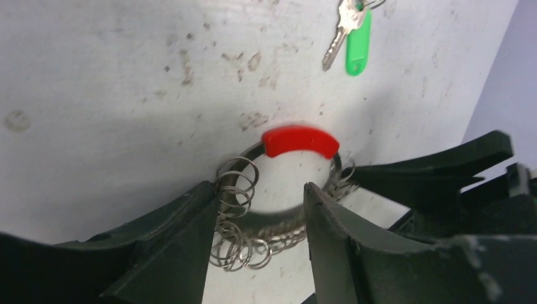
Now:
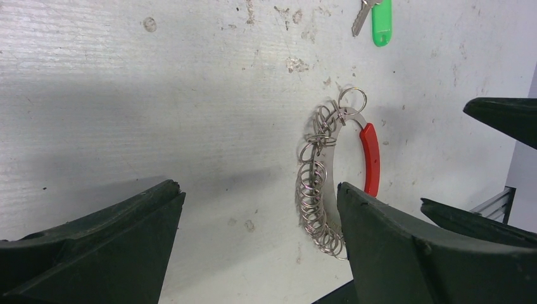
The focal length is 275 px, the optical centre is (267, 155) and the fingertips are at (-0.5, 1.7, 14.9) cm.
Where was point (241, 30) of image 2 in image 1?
[174, 96]
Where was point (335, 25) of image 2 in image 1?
[303, 61]
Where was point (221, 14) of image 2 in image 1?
[142, 80]
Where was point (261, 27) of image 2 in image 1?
[204, 85]
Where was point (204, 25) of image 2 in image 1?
[115, 101]
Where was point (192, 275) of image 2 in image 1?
out of view
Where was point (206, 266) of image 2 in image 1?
out of view
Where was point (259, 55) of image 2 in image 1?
[201, 121]
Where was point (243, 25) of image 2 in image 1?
[177, 89]
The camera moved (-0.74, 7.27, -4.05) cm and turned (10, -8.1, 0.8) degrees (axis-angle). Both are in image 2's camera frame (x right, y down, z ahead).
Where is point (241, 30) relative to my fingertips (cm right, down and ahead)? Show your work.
In image 1: (174, 96)
Lens distortion: small
With the camera's turn undone = (174, 96) rotated by (-10, 8.1, -0.8) degrees = (217, 147)
Disparity in y = 147 − 30 = 117 px
Pixels from centre = 147 − 155 = -8 px
Depth = (focal length × move down − pixels from centre × move ahead) ÷ disparity = (275 × 7.27 − (-8) × (-4.05)) ÷ 117 = (1999.25 − 32.4) ÷ 117 = 1966.85 ÷ 117 = 16.8 cm
Right of the camera = (x − centre x) × depth ÷ focal length = (241 − 267) × 16.8 ÷ 275 = -1.6 cm
Down from the camera = (y − centre y) × depth ÷ focal length = (30 − 155) × 16.8 ÷ 275 = -7.6 cm
Offset = (right, down, depth) − fingertips = (-1.6, -7.6, 16.8) − (-0.5, 1.7, 14.9) = (-1.1, -9.3, 1.9) cm
Is that point where the fingertips would close? no
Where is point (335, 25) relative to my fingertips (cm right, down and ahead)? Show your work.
In image 1: (303, 61)
Lens distortion: small
With the camera's turn undone = (303, 61) rotated by (-10, 8.1, -0.8) degrees = (340, 110)
Disparity in y = 110 − 25 = 85 px
Pixels from centre = 110 − 155 = -45 px
Depth = (focal length × move down − pixels from centre × move ahead) ÷ disparity = (275 × 7.27 − (-45) × (-4.05)) ÷ 85 = (1999.25 − 182.25) ÷ 85 = 1817 ÷ 85 = 21.4 cm
Right of the camera = (x − centre x) × depth ÷ focal length = (335 − 267) × 21.4 ÷ 275 = 5.3 cm
Down from the camera = (y − centre y) × depth ÷ focal length = (25 − 155) × 21.4 ÷ 275 = -10.1 cm
Offset = (right, down, depth) − fingertips = (5.3, -10.1, 21.4) − (-0.5, 1.7, 14.9) = (5.8, -11.8, 6.5) cm
Is that point where the fingertips would close? no
